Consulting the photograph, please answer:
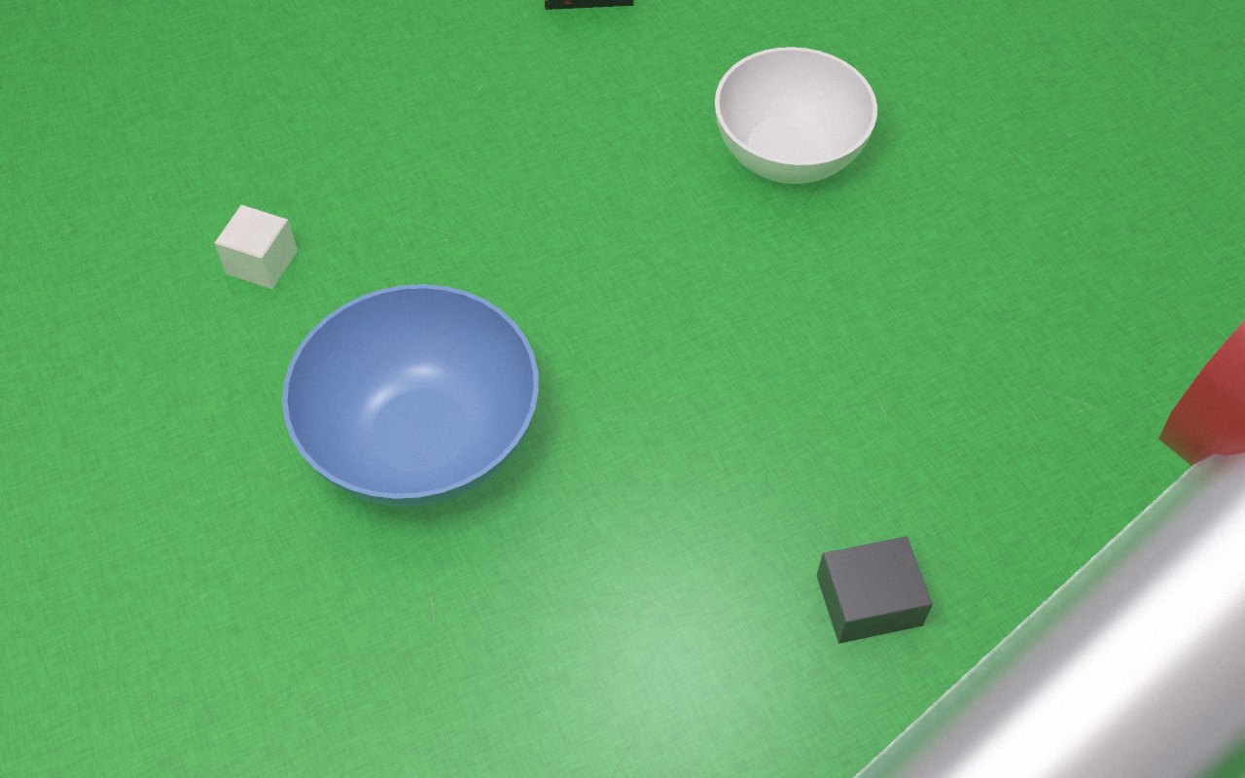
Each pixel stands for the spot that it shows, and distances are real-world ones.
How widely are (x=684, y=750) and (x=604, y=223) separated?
14.68 inches

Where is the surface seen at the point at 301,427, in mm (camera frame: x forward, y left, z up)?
(822, 190, -23)

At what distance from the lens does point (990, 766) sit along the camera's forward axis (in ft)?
1.275

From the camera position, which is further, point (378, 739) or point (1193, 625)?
point (378, 739)

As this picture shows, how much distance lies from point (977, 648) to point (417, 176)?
494 mm

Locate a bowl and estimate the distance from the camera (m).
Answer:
[410,394], 0.876 m

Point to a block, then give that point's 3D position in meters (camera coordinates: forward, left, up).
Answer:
(873, 589), at (0.775, -0.140, -0.112)

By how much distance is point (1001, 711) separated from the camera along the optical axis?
0.396 metres

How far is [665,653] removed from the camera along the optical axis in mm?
786

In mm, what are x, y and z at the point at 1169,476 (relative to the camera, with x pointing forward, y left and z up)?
(850, -334, -53)

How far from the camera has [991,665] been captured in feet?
1.352

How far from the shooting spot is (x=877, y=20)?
1068 millimetres

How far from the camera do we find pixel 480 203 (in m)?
0.966

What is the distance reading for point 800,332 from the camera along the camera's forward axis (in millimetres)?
908

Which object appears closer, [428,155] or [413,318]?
[413,318]

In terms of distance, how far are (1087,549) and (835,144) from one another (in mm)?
339

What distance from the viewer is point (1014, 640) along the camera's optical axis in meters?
0.413

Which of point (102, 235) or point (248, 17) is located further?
point (248, 17)

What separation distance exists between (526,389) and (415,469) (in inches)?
3.29
